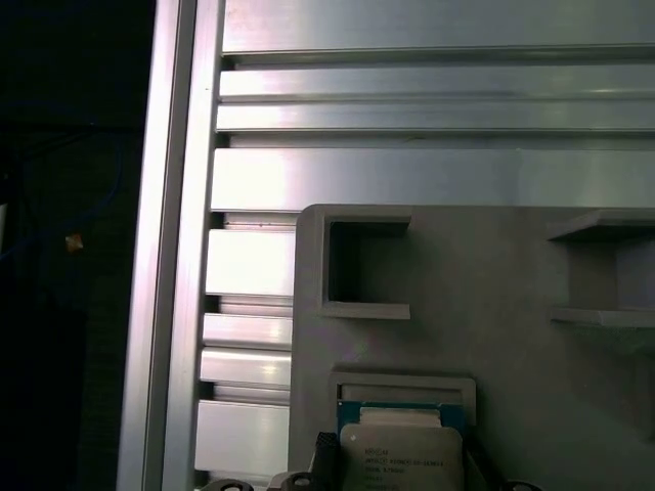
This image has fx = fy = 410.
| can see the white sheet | no |
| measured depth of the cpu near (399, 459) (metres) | 0.120 |
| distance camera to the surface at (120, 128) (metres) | 1.098 |
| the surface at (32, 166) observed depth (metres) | 1.112 |
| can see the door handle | no |
